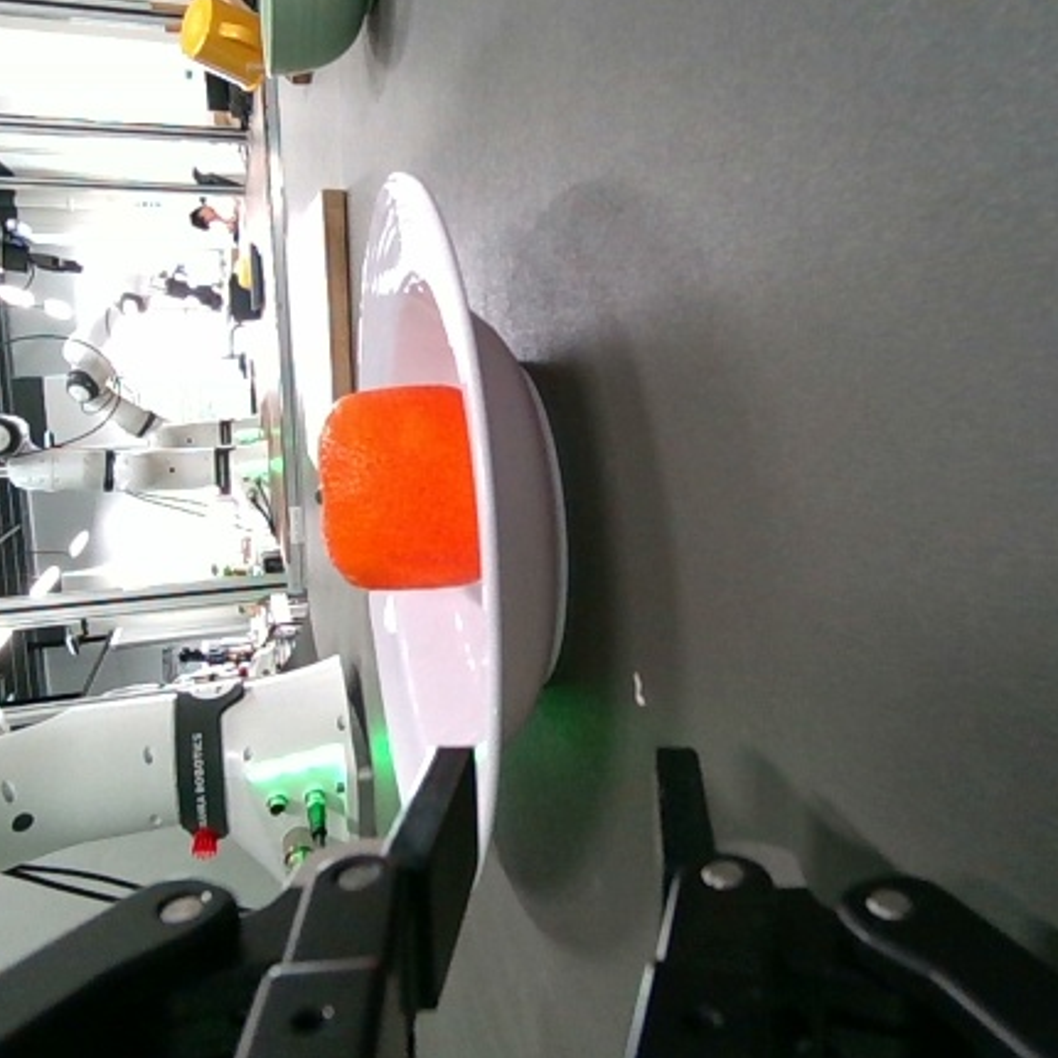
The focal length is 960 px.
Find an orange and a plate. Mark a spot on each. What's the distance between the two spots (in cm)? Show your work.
Orange: at (402, 527), depth ~ 26.4 cm
Plate: at (466, 655), depth ~ 32.7 cm
Offset in the image plane ~ 4.8 cm
Depth offset = 32.7 - 26.4 = 6.3 cm
Distance = sqrt(offset in the image plane**2 + depth offset**2) = sqrt(4.8**2 + 6.3**2) = 7.9 cm
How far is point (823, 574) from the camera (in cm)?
14.6
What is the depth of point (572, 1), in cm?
23.3
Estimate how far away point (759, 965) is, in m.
0.094
